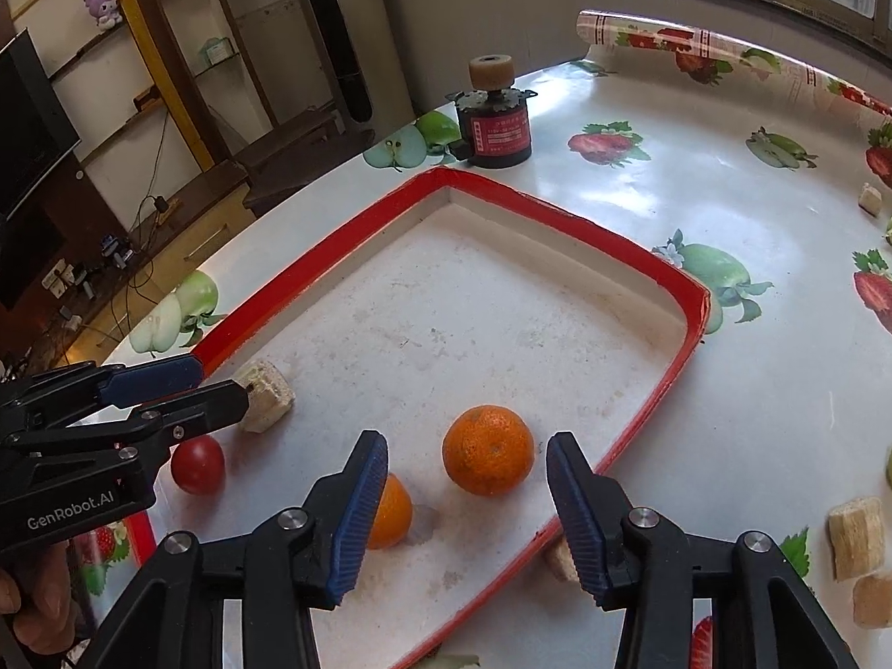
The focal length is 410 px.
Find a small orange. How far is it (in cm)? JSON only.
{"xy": [488, 449], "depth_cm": 14.8}
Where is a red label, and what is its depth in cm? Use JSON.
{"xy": [506, 134], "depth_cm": 29.0}
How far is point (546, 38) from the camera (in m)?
1.18
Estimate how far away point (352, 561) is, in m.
0.08
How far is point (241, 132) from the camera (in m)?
1.60
